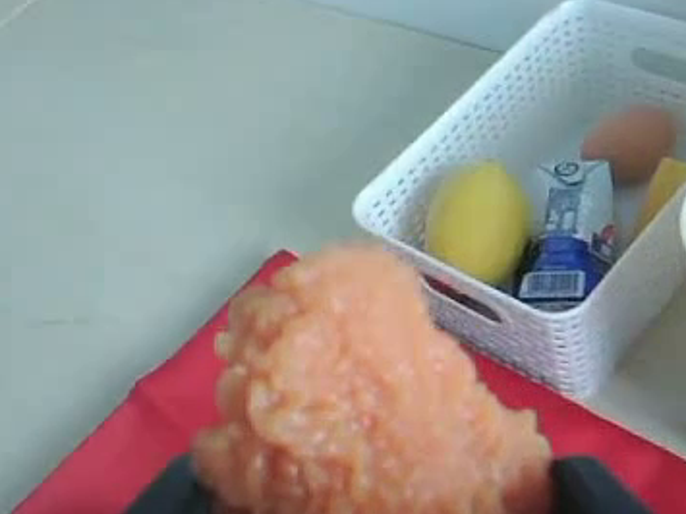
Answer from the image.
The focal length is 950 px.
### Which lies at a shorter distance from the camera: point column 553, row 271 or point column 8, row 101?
point column 553, row 271

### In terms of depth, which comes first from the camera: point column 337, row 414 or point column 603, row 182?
Point column 337, row 414 is nearer the lens.

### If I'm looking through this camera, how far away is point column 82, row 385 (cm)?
Close to 60.4 cm.

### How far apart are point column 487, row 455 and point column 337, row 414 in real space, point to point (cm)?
About 1.8 cm.

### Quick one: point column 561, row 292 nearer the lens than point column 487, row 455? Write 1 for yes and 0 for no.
0

